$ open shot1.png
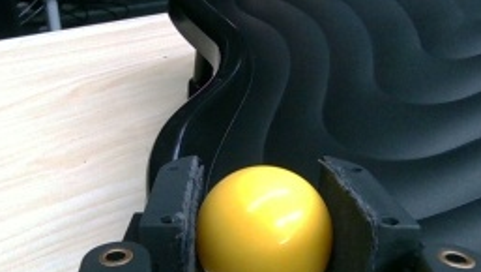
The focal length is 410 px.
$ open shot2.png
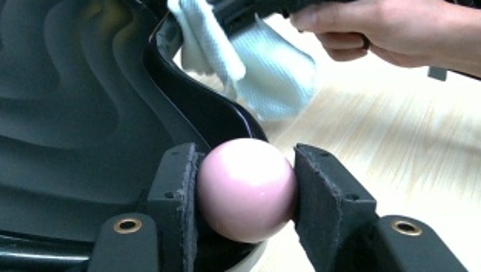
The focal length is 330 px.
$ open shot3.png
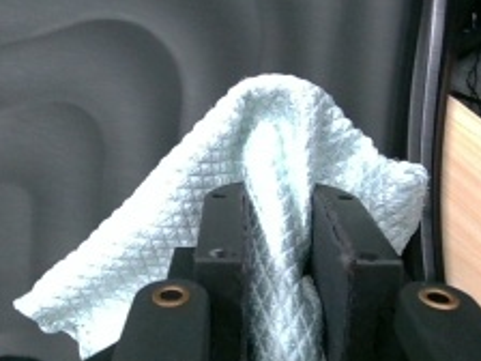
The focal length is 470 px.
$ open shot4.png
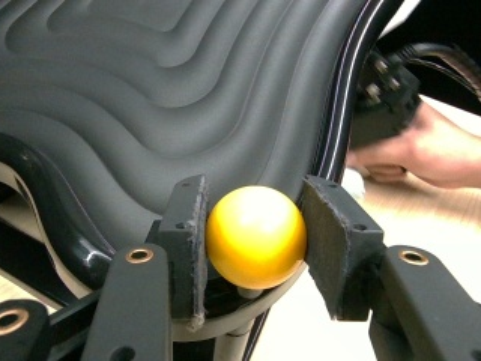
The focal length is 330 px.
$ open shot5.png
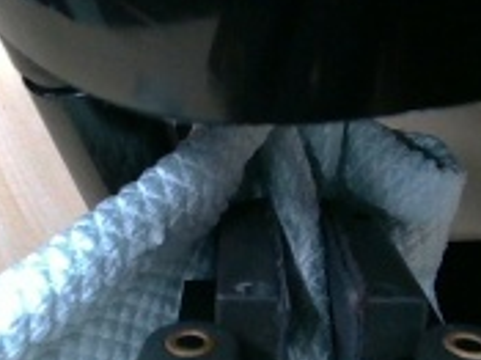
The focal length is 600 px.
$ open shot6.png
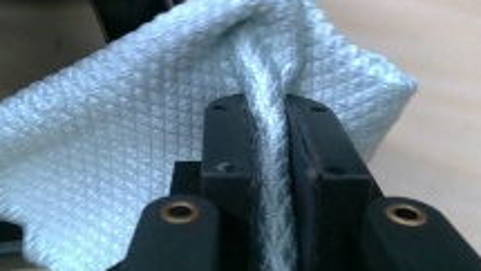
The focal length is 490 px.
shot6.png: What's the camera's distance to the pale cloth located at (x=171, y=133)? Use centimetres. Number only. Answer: 10.5
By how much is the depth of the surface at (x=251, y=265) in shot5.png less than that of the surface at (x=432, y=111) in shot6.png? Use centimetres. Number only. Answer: 10.3
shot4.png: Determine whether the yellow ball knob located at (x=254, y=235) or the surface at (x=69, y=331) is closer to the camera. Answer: surface at (x=69, y=331)
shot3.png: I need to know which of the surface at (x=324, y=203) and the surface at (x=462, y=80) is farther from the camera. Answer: surface at (x=462, y=80)
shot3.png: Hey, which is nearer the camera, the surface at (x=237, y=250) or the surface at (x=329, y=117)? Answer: surface at (x=237, y=250)
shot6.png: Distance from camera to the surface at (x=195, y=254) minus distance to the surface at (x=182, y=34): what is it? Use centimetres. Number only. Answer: -3.4
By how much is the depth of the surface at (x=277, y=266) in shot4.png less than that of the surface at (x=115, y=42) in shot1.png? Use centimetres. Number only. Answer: 32.4
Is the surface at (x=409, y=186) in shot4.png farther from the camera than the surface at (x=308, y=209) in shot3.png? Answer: yes
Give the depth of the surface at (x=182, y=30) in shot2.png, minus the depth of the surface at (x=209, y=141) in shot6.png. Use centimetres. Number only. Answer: 15.8
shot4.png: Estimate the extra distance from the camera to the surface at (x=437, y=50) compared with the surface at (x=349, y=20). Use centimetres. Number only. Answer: 4.9
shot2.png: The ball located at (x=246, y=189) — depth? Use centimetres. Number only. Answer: 8.7
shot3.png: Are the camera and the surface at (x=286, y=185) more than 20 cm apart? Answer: no
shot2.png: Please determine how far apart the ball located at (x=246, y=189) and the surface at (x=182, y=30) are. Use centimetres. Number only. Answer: 18.4
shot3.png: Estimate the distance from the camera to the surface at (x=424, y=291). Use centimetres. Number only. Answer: 7.3
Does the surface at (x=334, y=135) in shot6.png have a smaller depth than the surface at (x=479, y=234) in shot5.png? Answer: yes
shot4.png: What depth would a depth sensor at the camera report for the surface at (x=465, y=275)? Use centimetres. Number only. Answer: 27.1
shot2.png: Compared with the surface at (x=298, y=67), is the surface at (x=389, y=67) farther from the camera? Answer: yes
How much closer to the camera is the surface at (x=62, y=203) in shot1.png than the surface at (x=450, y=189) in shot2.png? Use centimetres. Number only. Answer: 5.5
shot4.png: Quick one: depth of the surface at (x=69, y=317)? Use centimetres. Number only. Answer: 6.1
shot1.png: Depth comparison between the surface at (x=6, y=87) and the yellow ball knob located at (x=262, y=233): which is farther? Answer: surface at (x=6, y=87)
